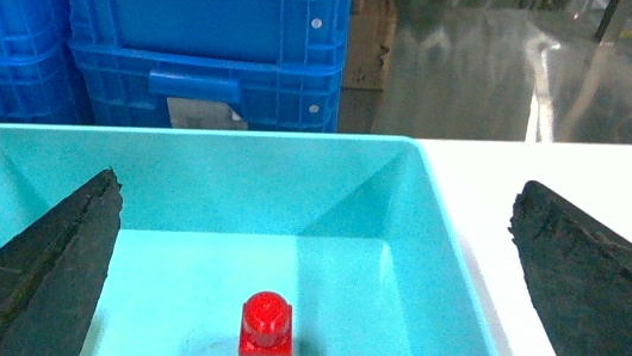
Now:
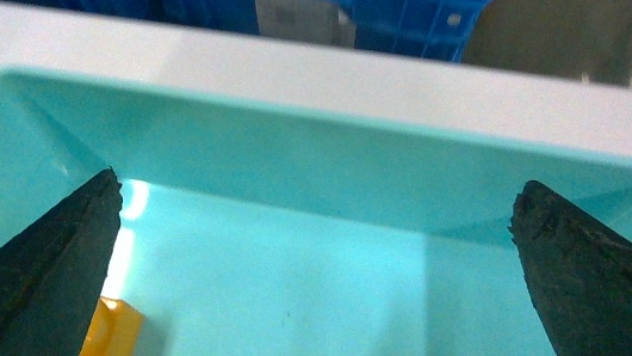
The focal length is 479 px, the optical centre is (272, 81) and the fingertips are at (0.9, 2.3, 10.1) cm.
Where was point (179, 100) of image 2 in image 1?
[124, 142]
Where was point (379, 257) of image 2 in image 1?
[263, 256]
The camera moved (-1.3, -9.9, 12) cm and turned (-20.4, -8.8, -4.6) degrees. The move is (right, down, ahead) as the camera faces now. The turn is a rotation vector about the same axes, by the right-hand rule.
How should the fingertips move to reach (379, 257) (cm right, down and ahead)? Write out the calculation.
Match in image 1: (263, 256)
Lens distortion: small
Corrected for the turn = (263, 256) rotated by (20.4, 8.8, 4.6) degrees = (329, 80)
Disparity in y = 80 - 257 = -177 px
Pixels from centre = 80 - 81 = -1 px
Depth = (focal length * move down - pixels from centre * move ahead) / disparity = (479 * (-9.9) - (-1) * 12) / (-177) = (-4742.1 - (-12)) / (-177) = -4730.1 / (-177) = 26.7 cm
Right of the camera = (x - centre x) * depth / focal length = (379 - 272) * 26.7 / 479 = 6.0 cm
Down from the camera = (y - centre y) * depth / focal length = (257 - 81) * 26.7 / 479 = 9.8 cm
Offset = (right, down, depth) - fingertips = (6.0, 9.8, 26.7) - (0.9, 2.3, 10.1) = (5.1, 7.5, 16.6) cm
Would the fingertips close on that exact spot? no
